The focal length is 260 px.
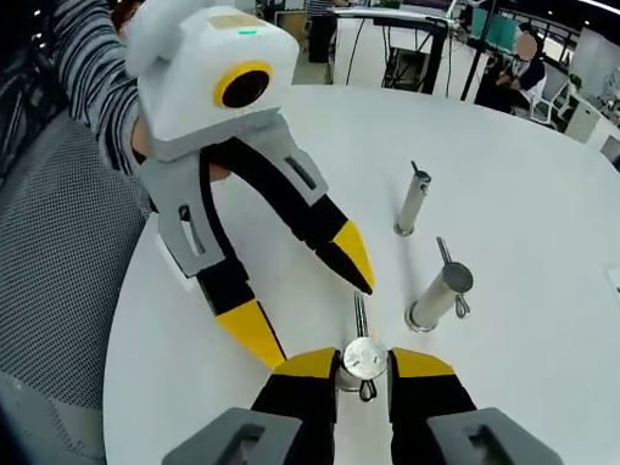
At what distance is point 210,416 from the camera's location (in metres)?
0.130

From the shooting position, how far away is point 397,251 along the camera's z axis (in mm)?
207

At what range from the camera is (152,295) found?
18.7cm

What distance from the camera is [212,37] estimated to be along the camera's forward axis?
70 millimetres

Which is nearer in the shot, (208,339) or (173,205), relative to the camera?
(173,205)

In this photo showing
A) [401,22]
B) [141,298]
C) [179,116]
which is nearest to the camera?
[179,116]

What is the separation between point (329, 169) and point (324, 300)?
15.1cm

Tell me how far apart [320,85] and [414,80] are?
2.270 metres

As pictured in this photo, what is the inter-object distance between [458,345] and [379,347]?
9.7 cm

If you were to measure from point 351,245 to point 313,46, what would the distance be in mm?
3723

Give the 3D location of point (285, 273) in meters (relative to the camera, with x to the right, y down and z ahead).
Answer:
(-0.019, 0.031, 0.198)

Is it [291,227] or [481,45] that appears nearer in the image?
[291,227]

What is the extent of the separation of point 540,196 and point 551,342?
0.736ft

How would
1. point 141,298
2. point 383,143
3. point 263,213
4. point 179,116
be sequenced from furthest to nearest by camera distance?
1. point 383,143
2. point 263,213
3. point 141,298
4. point 179,116

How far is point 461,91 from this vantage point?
4.941 ft

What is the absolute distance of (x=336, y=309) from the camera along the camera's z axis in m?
0.178

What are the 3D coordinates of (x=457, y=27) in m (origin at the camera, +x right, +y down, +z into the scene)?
(0.975, -1.510, 1.181)

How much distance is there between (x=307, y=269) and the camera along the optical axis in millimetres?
200

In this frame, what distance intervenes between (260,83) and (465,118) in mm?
452

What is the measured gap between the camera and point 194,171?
11.9 cm

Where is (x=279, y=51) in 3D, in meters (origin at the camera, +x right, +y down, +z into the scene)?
(-0.015, -0.073, 0.086)

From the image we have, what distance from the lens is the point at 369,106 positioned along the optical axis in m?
0.389
